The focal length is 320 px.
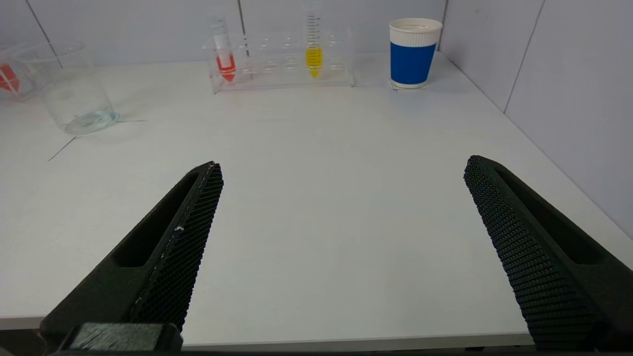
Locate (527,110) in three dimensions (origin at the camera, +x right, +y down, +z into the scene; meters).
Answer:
(0.257, -0.089, 0.395)

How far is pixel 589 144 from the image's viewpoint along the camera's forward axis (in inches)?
12.01

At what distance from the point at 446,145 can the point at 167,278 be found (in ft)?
1.218

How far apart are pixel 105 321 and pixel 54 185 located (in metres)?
0.389

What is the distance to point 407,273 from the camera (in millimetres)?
252

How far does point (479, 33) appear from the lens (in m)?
0.500

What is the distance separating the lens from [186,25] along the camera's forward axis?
634mm

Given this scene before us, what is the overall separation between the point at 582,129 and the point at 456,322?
0.239 m

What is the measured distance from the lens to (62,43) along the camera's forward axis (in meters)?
0.435

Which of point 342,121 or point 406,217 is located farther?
point 342,121

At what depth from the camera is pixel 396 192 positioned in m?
0.327

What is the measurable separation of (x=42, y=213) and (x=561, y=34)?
56.4cm

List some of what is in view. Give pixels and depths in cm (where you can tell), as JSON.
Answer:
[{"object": "yellow tube", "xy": [314, 57], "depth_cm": 51.2}, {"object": "red tube", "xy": [225, 65], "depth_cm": 51.7}, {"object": "glass beaker", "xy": [74, 94]}]

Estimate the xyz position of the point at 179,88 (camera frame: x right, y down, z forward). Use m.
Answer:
(-0.244, -0.165, 0.562)

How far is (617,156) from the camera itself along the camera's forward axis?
0.276m

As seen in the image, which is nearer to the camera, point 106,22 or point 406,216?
point 406,216

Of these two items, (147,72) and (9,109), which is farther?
(147,72)

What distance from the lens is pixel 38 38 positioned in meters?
0.641
